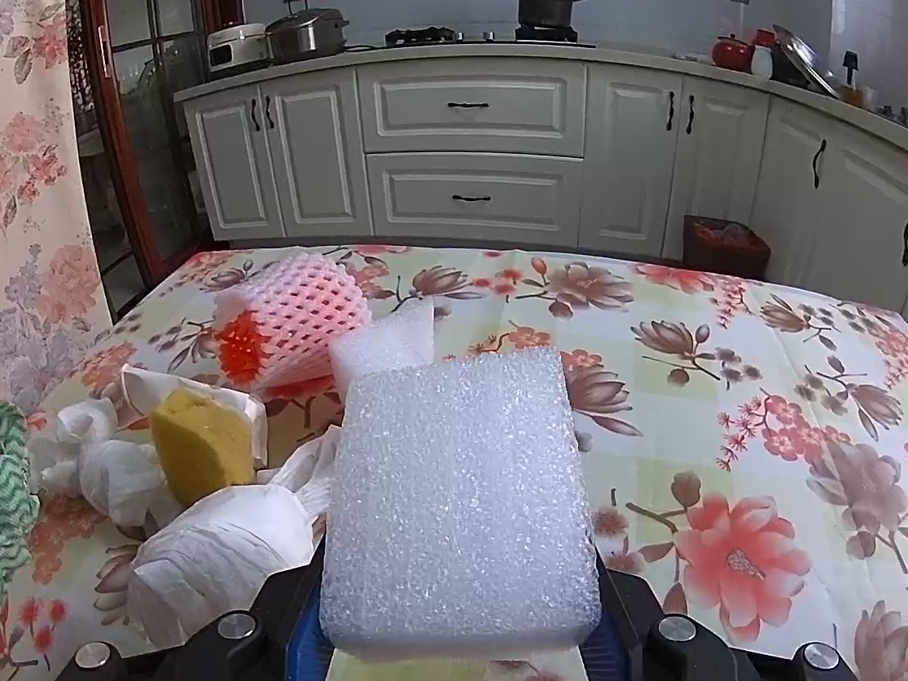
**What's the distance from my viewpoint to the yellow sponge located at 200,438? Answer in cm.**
Close to 19.7 centimetres.

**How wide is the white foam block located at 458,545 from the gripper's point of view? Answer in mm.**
About 52 millimetres across.

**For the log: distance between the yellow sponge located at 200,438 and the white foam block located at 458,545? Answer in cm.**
Approximately 15.2 centimetres.

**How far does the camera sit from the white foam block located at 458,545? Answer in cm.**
9.3 centimetres from the camera.

